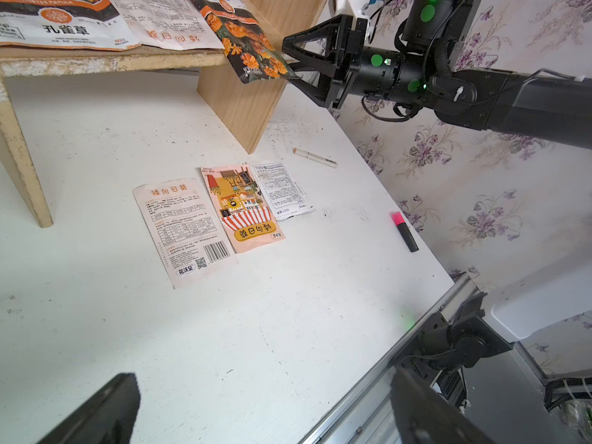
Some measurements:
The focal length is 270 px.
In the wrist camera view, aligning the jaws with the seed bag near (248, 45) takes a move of 0.9 inches to the left and 5.4 inches up.
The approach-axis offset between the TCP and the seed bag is 14.1 inches.
